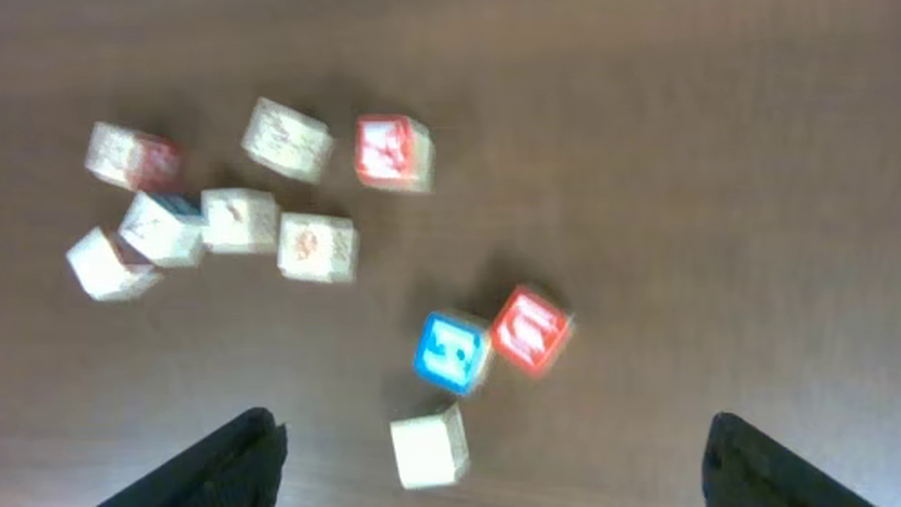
the red-A cube at (532, 328) left or right of hand: right
the red-A cube at (532, 328) depth value (centimeters): 28.9
